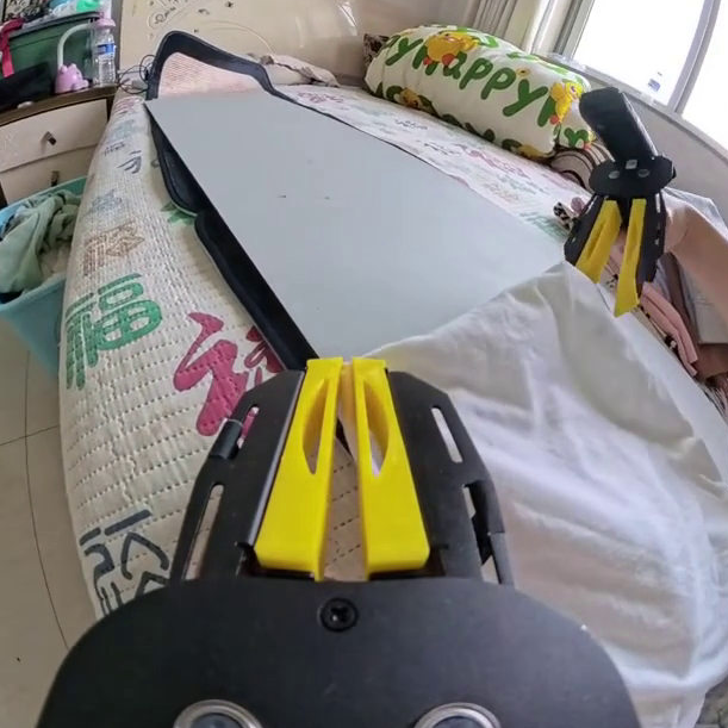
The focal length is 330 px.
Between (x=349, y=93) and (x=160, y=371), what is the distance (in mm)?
1585

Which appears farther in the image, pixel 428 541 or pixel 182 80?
pixel 182 80

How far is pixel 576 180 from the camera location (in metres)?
1.133

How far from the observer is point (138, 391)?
0.590ft

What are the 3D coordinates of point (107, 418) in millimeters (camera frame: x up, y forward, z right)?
(-35, 167, -156)

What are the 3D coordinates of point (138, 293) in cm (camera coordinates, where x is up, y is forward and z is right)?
(5.7, 23.3, -18.5)

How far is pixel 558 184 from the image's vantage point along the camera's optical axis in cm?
94.5

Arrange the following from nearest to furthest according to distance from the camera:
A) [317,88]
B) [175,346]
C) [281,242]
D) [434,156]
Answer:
[175,346], [281,242], [434,156], [317,88]

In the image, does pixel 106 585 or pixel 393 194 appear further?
pixel 393 194

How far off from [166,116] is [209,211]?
22.75 inches

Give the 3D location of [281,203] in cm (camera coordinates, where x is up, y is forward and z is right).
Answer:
(18.1, 34.2, -9.2)

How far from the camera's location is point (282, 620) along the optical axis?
0.045 meters

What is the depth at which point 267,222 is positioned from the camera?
12.11 inches

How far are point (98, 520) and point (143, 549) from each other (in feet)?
0.121

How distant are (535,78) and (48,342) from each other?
1.783 metres

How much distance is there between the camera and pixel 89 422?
16.5 centimetres

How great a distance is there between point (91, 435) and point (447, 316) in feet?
0.907

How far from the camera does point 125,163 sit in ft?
1.321

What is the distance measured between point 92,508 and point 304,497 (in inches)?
6.37

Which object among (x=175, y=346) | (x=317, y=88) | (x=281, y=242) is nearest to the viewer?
(x=175, y=346)

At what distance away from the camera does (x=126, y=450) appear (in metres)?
0.157

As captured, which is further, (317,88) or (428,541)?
(317,88)

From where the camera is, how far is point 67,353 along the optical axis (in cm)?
20.0
